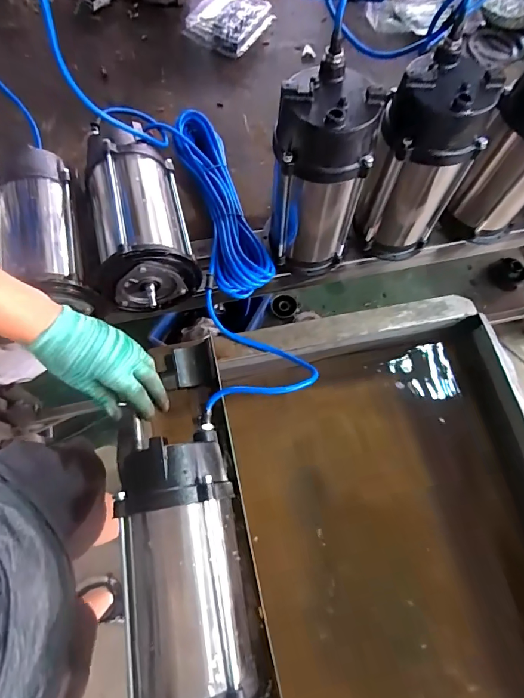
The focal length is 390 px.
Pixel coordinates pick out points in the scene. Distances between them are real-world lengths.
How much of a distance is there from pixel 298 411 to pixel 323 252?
0.993 ft

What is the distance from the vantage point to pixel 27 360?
1.09 m

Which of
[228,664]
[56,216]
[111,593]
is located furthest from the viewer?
[111,593]

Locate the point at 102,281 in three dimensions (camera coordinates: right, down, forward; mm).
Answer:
(-205, -86, 507)

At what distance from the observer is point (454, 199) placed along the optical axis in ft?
2.15

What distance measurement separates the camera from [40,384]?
124.8 centimetres

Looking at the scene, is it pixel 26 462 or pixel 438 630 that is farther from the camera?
pixel 438 630

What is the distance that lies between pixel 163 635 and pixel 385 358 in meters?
0.53

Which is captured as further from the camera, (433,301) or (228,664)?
(433,301)

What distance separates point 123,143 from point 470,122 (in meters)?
0.45

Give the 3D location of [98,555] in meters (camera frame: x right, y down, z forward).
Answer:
(-0.470, 0.592, 1.132)

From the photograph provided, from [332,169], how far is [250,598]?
0.52 meters

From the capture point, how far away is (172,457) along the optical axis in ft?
1.36

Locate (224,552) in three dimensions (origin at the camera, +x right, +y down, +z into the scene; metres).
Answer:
(-0.038, 0.209, 0.404)

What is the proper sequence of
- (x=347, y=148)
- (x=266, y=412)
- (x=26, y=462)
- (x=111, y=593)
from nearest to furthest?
(x=347, y=148)
(x=26, y=462)
(x=266, y=412)
(x=111, y=593)

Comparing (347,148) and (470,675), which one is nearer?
(347,148)

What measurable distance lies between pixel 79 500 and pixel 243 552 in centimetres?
24.1

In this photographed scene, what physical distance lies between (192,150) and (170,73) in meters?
0.28

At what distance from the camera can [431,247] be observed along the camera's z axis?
668 mm

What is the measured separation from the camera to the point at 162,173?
0.59 metres

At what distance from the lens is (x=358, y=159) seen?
0.46 m

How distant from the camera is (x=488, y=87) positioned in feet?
1.47

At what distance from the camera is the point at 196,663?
1.159 feet
